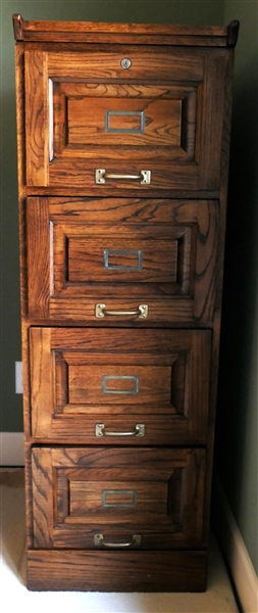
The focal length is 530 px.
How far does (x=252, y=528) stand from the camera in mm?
1272

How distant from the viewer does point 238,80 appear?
4.77 ft

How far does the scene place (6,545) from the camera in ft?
4.92

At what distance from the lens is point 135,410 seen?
1.25m

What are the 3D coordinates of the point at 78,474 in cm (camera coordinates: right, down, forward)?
(-12, 40, 129)

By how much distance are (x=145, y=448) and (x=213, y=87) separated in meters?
0.81

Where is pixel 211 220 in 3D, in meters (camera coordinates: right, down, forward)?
(0.18, -0.19, 1.16)

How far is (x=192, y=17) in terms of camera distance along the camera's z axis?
157cm

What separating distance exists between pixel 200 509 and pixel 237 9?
131cm

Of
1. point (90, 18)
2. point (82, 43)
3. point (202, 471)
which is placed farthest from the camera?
point (90, 18)

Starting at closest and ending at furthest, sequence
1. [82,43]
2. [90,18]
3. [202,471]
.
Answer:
[82,43]
[202,471]
[90,18]

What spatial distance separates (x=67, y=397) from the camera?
1.25 meters

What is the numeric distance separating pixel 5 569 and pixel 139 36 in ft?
4.34

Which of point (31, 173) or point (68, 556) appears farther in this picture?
point (68, 556)

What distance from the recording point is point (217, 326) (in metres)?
1.21

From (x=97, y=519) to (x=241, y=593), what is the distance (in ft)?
1.32

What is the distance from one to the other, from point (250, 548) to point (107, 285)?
720 millimetres

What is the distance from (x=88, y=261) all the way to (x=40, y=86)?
370 mm

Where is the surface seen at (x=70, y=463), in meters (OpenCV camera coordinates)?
(-0.14, 0.37, 1.27)

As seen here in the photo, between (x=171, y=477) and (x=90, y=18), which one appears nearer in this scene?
(x=171, y=477)

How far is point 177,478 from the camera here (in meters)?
1.30

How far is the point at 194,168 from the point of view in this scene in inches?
44.5

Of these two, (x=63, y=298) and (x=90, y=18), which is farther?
(x=90, y=18)
